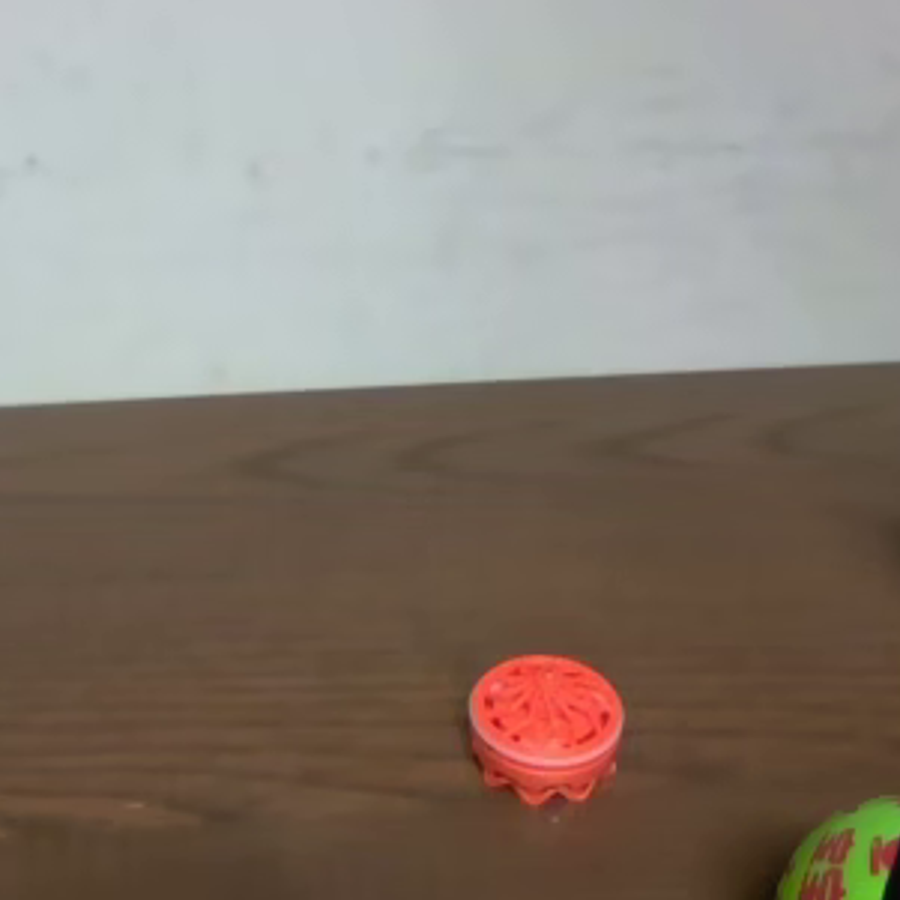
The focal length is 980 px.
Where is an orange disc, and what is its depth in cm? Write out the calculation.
Position in the image: (542, 704)
Edge pixels: (470, 729), (620, 729)
Size in the image = 620 - 470 = 150 px
Actual size ≈ 5.0 cm
Distance = focal length * actual size / size in the image = 980 * 5.0 / 150 = 32.7 cm
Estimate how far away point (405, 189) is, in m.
0.562
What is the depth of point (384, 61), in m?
0.525
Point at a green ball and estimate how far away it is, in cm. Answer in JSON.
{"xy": [835, 877], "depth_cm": 23.2}
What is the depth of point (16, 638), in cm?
40.9
